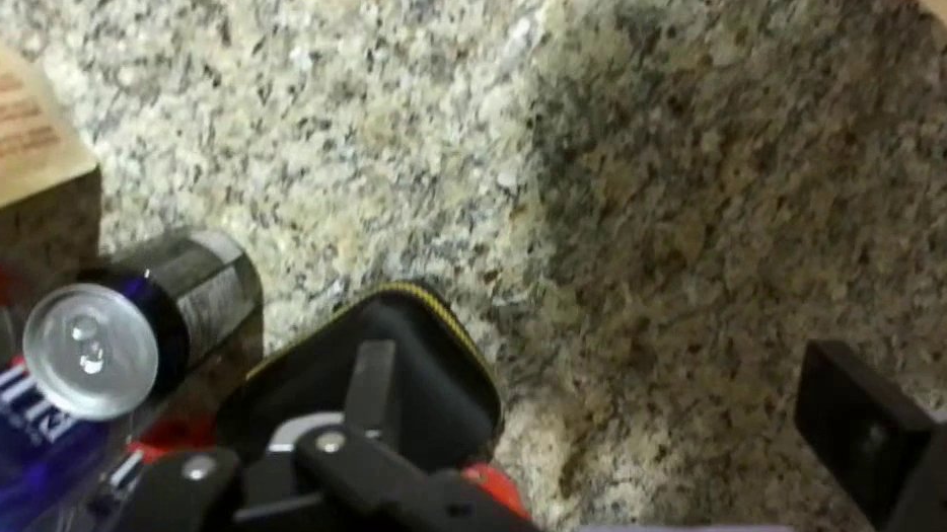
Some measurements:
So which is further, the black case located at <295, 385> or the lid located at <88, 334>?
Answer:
The black case.
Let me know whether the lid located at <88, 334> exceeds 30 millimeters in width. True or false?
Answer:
true
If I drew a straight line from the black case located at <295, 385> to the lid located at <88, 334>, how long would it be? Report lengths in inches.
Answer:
Best guess: 4.6 inches.
